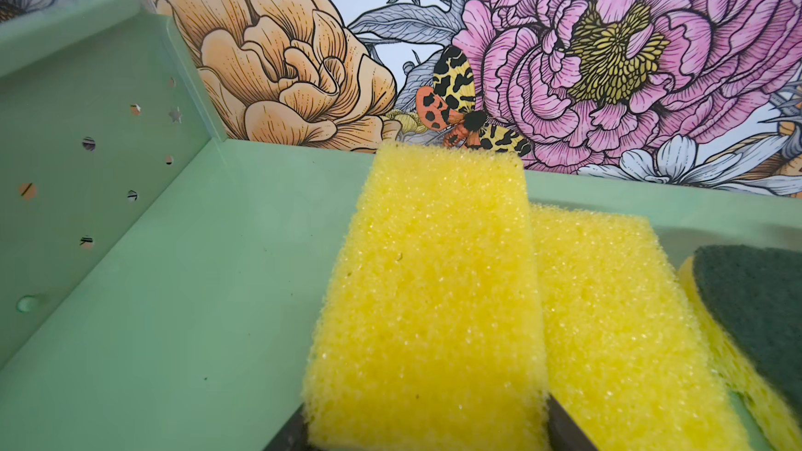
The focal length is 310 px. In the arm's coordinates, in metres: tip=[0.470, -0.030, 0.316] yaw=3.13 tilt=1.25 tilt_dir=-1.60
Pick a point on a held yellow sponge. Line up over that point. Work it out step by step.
Held yellow sponge: pixel (430, 296)
Going straight down, the gripper lands at: (428, 408)
Offset right in the picture ≈ 0.000 m
Offset up in the picture ≈ 0.024 m
Picture right, in the arm's axes = (cos(yaw), sin(yaw)) = (cos(3.13), sin(3.13)) = (-1.000, 0.012)
Picture up, in the arm's axes = (-sin(yaw), cos(yaw)) = (-0.012, -1.000)
Move = offset right × picture right + offset up × picture up = 0.000 × (-1.000, 0.012) + 0.024 × (-0.012, -1.000) = (0.000, -0.024) m
Goal = tip + move = (0.470, -0.030) + (0.000, -0.024) = (0.470, -0.054) m
Length of the move = √(0.000² + (-0.024)²) = 0.024 m
Lined up before the move (within 0.02 m)? 0.024 ≥ 0.02, so no
